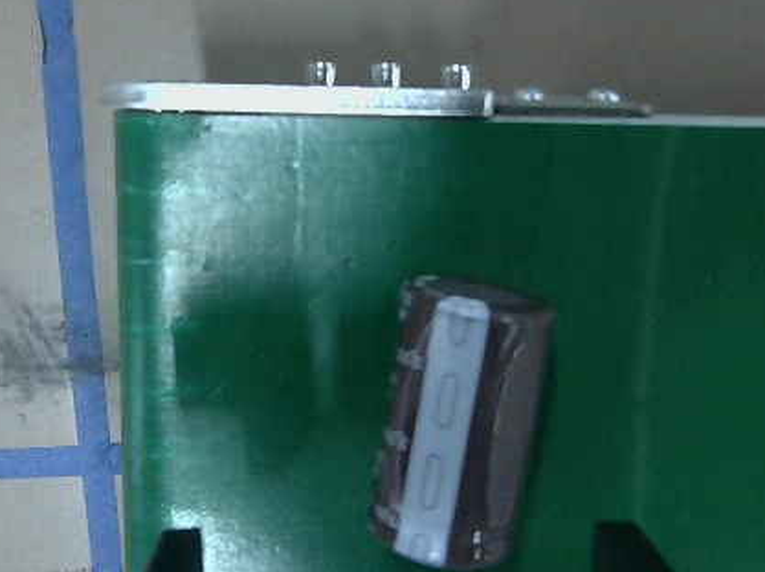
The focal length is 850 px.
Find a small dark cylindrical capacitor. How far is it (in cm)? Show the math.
Position in the image: (472, 356)
Edges: (439, 565), (480, 284)
Size in the image = √((480 − 439)² + (565 − 284)²) = 284 px
Physical size ≈ 6.2 cm
Distance = focal length × physical size ÷ size in the image = 850 × 6.2 ÷ 284 = 18.6 cm
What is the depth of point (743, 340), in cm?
19.1
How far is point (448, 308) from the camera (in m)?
0.177
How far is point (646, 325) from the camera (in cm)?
19.0
